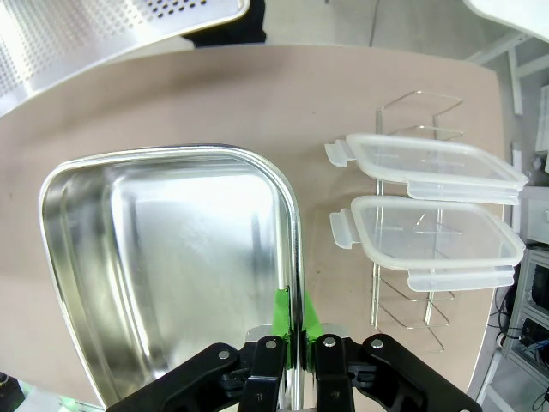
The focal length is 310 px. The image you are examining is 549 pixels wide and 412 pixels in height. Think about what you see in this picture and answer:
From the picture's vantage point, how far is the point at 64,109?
0.39 meters

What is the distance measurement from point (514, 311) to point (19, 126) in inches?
78.02

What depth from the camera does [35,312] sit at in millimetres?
430

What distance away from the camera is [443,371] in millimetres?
422

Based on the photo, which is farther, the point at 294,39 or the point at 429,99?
the point at 294,39

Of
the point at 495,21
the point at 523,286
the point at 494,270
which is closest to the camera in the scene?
the point at 494,270

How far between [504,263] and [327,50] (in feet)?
1.09

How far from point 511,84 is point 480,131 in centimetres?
128.6

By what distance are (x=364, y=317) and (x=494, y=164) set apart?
0.27 metres

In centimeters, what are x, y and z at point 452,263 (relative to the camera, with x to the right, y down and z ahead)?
(15.8, 4.5, 24.2)

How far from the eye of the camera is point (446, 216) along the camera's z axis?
1.197 ft

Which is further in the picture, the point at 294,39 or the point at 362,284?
the point at 294,39

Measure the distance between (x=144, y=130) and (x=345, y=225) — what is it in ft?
0.96

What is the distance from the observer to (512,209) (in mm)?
1195

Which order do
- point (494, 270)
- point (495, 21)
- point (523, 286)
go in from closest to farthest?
point (494, 270) < point (495, 21) < point (523, 286)

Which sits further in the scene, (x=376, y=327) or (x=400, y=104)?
(x=376, y=327)

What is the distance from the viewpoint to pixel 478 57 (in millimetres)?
1147

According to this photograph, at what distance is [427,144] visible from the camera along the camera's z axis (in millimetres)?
336

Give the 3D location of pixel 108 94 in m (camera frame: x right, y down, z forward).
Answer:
(-0.241, -0.171, 0.387)

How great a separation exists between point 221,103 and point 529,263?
1558mm

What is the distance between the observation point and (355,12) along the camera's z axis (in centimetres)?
118.3

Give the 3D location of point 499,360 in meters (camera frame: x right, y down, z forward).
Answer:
(1.271, 0.834, 1.280)

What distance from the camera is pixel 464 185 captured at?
0.725 ft
